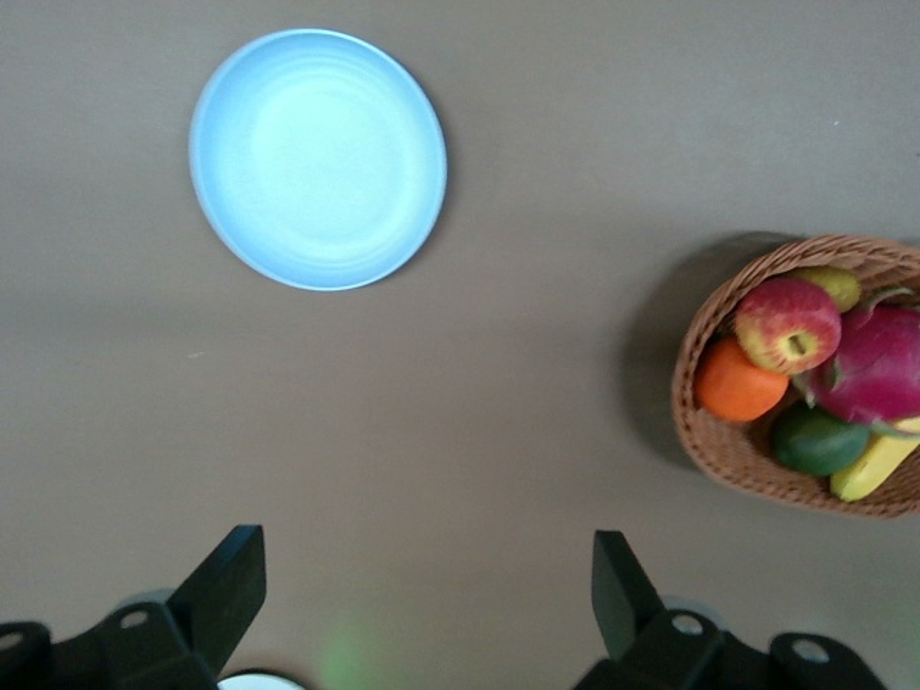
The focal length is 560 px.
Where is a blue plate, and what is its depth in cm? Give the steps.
Pixel: (318, 154)
Opposite edges: (318, 30), (318, 289)
Size in pixels = 289 - 30 = 259 px
Actual size ≈ 19.8 cm
Distance from the camera = focal length · actual size / size in pixels = 560 · 19.8 / 259 = 42.8 cm
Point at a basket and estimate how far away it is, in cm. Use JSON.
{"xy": [729, 452], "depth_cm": 53.2}
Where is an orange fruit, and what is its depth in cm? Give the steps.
Pixel: (733, 387)
Opposite edges: (702, 359), (768, 409)
Size in pixels = √((768 - 702)² + (409 - 359)²) = 83 px
Actual size ≈ 6.8 cm
Distance from the camera = focal length · actual size / size in pixels = 560 · 6.8 / 83 = 45.9 cm
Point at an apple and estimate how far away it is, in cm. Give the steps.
Pixel: (787, 319)
Opposite edges: (787, 278), (787, 374)
Size in pixels = 374 - 278 = 96 px
Actual size ≈ 7.4 cm
Distance from the camera = focal length · actual size / size in pixels = 560 · 7.4 / 96 = 43.2 cm
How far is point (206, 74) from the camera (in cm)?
43.8
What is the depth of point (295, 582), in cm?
60.2
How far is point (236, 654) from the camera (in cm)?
63.2
